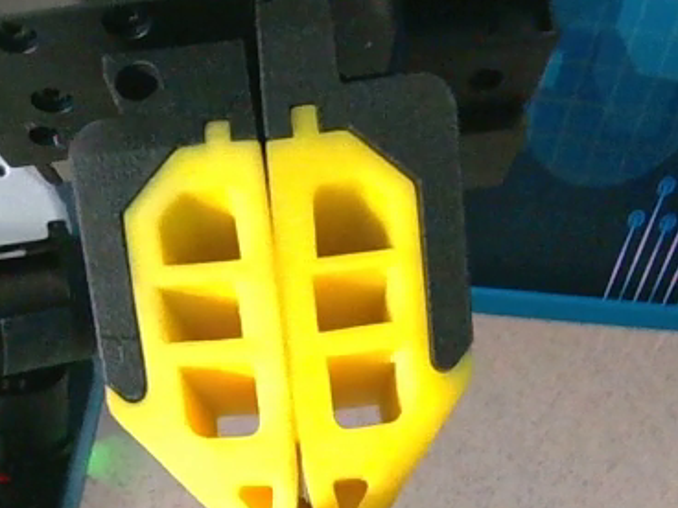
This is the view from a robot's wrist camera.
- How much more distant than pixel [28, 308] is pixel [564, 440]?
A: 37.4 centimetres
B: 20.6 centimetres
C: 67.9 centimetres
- B
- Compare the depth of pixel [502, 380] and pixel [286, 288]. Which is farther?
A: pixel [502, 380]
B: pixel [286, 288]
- A
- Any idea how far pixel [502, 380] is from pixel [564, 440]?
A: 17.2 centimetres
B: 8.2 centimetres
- B
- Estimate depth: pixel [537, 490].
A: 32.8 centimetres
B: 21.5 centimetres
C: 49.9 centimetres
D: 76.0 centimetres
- C
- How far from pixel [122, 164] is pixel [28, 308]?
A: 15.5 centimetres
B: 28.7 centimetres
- B
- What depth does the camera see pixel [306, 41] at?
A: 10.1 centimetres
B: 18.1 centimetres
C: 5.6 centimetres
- A
